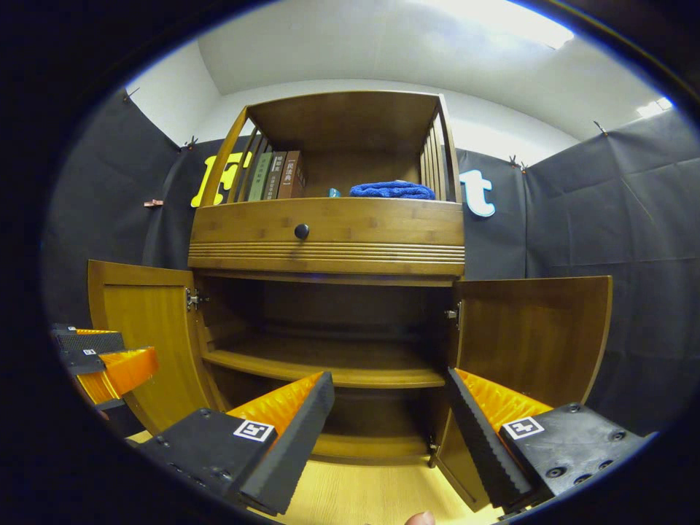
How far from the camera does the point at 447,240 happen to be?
0.367 meters

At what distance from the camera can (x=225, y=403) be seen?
424 millimetres

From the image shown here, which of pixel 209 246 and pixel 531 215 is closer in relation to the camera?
pixel 209 246

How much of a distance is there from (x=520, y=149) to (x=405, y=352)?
1.596m

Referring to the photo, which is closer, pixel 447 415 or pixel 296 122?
pixel 447 415

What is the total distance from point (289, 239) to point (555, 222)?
1143mm

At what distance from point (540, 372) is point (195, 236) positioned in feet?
1.939

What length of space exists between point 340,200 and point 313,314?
506 millimetres

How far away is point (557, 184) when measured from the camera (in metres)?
0.752

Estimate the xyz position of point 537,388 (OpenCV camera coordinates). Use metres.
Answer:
(0.178, 0.142, 0.141)

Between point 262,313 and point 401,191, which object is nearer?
point 401,191

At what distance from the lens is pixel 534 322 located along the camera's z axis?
0.570 feet

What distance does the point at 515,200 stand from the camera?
3.242ft

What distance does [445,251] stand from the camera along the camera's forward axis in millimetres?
364

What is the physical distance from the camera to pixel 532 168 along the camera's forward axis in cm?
93.9

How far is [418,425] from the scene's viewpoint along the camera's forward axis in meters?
0.550

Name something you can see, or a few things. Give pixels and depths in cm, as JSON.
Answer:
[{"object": "inner shelf", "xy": [327, 361], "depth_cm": 51.4}, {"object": "blue cloth", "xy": [391, 190], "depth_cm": 49.0}, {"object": "wooden shoe cabinet", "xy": [327, 233], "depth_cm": 38.8}]

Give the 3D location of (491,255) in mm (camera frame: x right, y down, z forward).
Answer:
(660, -41, 948)
